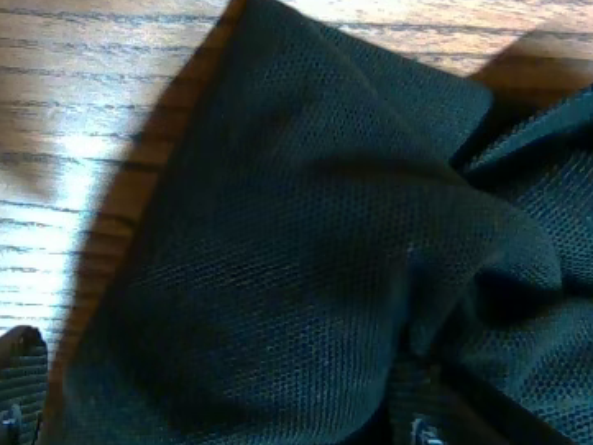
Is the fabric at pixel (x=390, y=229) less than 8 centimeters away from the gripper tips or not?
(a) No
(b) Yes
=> (b)
